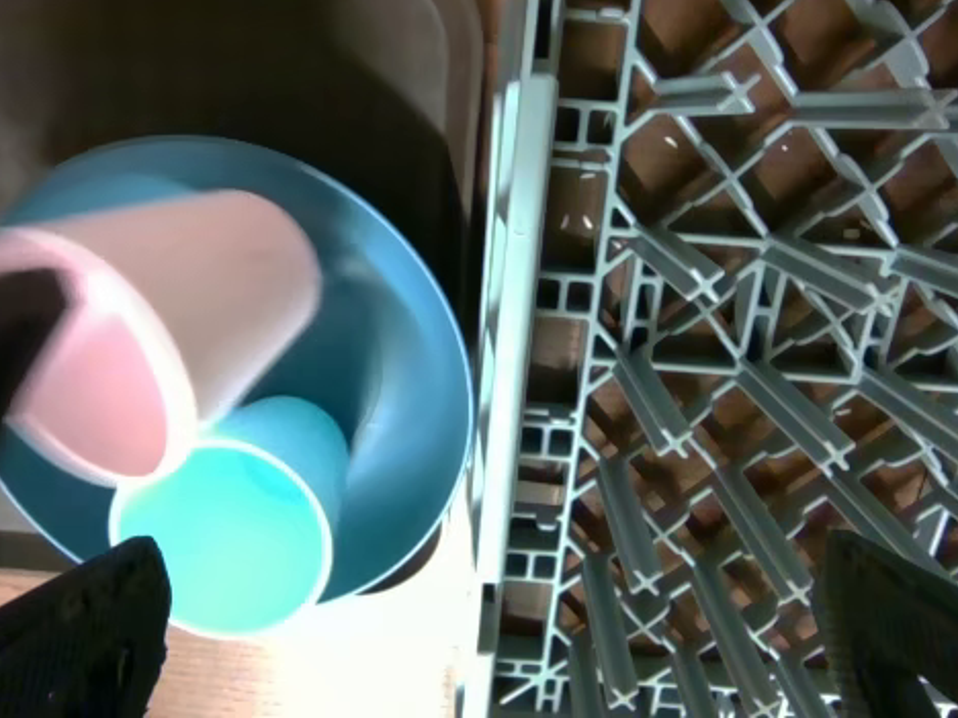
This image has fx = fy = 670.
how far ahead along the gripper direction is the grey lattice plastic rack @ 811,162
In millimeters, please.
Depth-wise, along the approach, the grey lattice plastic rack @ 811,162 lies in front of the fingers by 202 mm.
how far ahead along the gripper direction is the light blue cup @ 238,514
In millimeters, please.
Depth-wise, along the approach, the light blue cup @ 238,514 lies in front of the fingers by 142 mm.
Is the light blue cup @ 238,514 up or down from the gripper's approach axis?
For pointing at the light blue cup @ 238,514, the required vertical shift in the gripper's frame is down.
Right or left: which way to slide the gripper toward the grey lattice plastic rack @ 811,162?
To grasp the grey lattice plastic rack @ 811,162, the jaws have to slide right.
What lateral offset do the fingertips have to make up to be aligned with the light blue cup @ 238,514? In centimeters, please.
With respect to the gripper tips, the lateral displacement of the light blue cup @ 238,514 is 9.6 cm left.
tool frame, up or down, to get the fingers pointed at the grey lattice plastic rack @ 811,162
For pointing at the grey lattice plastic rack @ 811,162, the required vertical shift in the tool frame is up.
